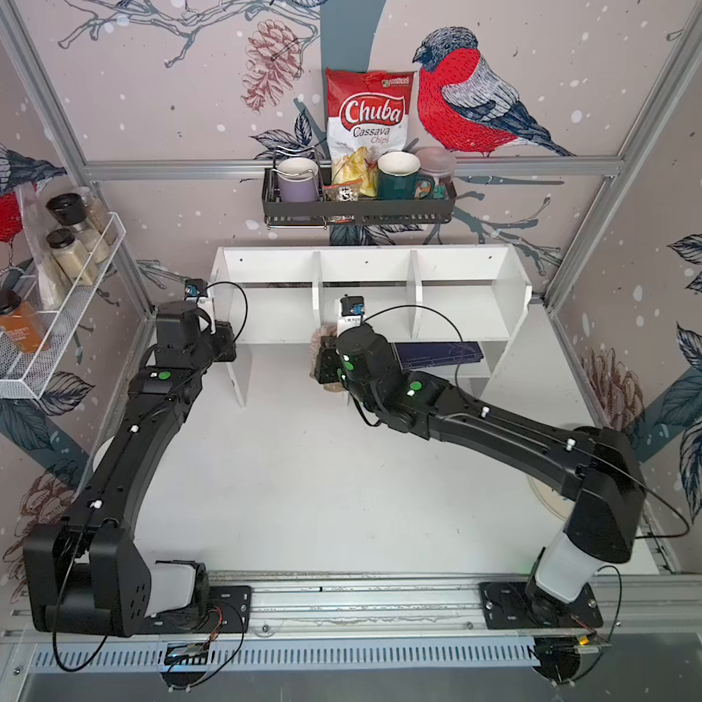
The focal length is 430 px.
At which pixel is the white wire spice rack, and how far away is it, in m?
(13, 370), 0.698 m
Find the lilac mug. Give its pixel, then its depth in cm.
(298, 176), 80.8 cm
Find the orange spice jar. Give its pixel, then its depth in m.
(23, 325), 0.674 m
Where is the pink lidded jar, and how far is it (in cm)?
(438, 162), 86.0 cm
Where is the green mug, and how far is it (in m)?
(398, 175), 0.811 m
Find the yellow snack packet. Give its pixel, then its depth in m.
(355, 174), 0.862 m
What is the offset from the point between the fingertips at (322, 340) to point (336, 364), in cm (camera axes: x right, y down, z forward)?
2.3, 3.8, -10.3
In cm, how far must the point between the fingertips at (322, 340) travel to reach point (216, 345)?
19.1
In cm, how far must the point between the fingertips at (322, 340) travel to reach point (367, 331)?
20.8
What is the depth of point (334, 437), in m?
0.97
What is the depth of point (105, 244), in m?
0.88
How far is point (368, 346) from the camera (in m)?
0.56
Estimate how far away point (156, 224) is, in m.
1.09
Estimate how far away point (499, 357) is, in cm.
87.9
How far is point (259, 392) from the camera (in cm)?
103.9
